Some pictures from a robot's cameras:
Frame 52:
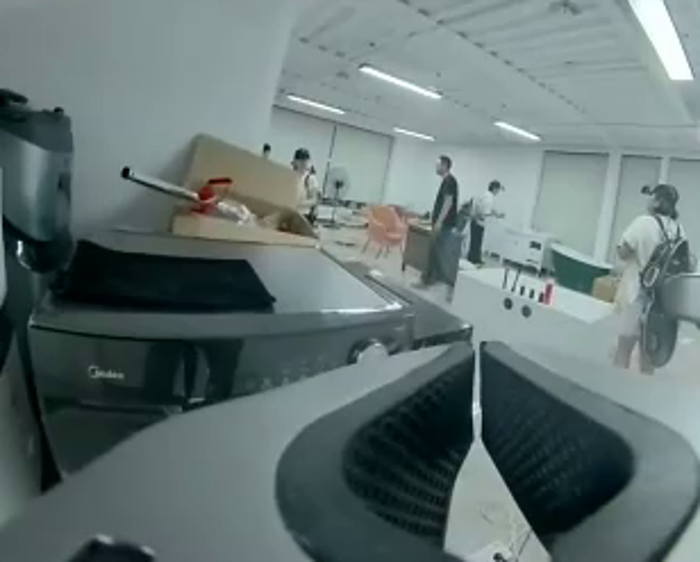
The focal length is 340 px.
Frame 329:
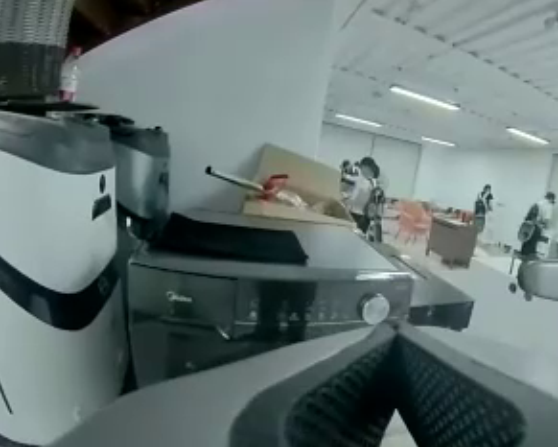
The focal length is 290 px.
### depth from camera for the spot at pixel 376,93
About 14.0 ft.

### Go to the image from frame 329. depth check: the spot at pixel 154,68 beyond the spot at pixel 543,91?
Nope.

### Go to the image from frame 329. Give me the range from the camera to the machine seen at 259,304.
About 1.9 ft.

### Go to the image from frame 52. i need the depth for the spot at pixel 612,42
About 5.8 ft.

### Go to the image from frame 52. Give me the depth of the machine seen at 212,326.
About 1.7 ft.

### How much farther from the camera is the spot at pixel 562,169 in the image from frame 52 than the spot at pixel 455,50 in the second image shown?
8.0 ft.

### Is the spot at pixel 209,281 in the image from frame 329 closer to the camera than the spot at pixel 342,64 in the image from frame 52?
Yep.

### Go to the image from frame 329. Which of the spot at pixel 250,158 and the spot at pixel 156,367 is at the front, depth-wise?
The spot at pixel 156,367.

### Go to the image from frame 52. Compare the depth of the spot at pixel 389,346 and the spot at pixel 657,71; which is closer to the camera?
The spot at pixel 389,346.

